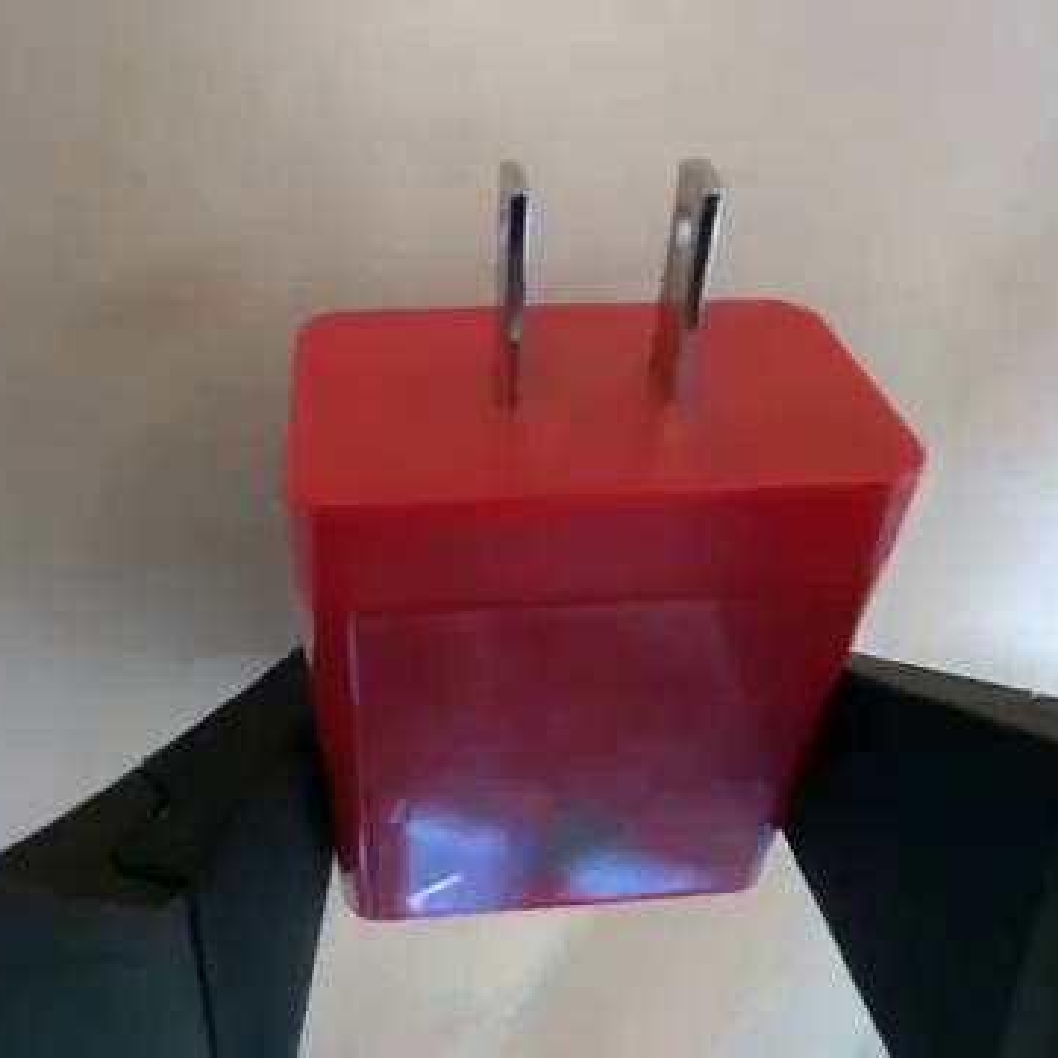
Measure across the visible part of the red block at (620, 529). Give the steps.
True span: about 4.6 cm
Endpoints: (291, 555), (906, 508)
Apparent span = sqrt((906 - 291)^2 + (555 - 508)^2) = 617 px
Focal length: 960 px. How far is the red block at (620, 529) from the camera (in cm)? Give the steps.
Depth = focal length * true span / apparent span = 960 * 4.6 / 617 = 7.2 cm
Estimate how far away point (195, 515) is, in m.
0.102
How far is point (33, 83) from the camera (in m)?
0.080
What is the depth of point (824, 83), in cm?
10.1
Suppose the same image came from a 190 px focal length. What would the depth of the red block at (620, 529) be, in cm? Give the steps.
Depth = focal length * true span / apparent span = 190 * 4.6 / 617 = 1.4 cm
